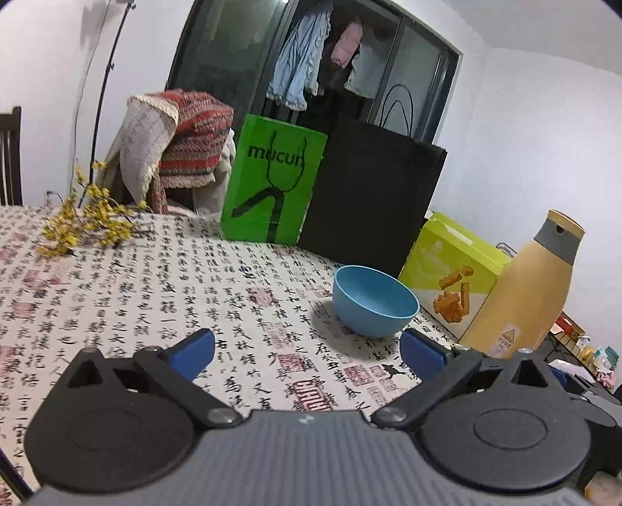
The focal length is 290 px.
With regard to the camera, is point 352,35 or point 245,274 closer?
point 245,274

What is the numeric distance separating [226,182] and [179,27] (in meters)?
1.251

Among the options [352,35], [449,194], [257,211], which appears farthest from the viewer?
[449,194]

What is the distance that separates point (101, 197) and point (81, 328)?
0.916 feet

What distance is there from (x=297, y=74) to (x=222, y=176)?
174.6cm

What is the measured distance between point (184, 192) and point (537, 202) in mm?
2662

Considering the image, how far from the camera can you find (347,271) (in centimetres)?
51.0

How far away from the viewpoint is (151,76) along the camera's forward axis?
4.413ft

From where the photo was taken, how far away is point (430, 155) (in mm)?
555

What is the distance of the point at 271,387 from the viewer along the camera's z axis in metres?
0.320

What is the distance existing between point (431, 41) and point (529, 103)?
43.88 inches

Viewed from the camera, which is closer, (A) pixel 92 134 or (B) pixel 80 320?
(B) pixel 80 320

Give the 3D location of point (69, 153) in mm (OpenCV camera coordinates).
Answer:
(-1457, -645, 1236)

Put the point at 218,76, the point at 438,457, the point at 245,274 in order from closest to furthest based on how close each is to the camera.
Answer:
the point at 438,457
the point at 245,274
the point at 218,76

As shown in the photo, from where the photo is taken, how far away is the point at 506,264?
43.8cm

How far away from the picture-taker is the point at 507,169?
7.114 ft

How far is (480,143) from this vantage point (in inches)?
94.65

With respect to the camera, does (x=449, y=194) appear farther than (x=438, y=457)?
Yes

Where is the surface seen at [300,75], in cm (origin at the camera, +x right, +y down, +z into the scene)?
(-7.5, -167.3, 227.7)

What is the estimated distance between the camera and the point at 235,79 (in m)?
1.720

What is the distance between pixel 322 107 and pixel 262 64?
134.7 cm

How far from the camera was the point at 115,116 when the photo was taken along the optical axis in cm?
129.1

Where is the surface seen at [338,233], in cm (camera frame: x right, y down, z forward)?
(7.0, -6.0, 67.8)
